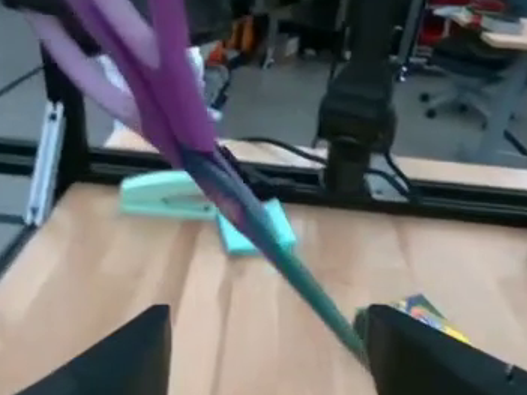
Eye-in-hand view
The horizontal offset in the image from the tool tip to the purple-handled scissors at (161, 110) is 3.0cm to the left.
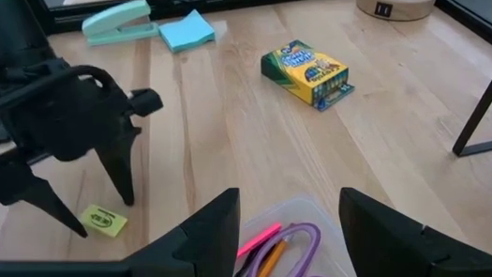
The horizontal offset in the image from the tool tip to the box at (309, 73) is 5.2cm to the right.
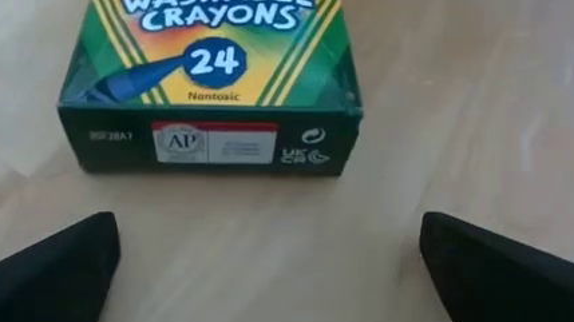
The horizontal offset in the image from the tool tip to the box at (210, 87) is 1.5cm to the left.
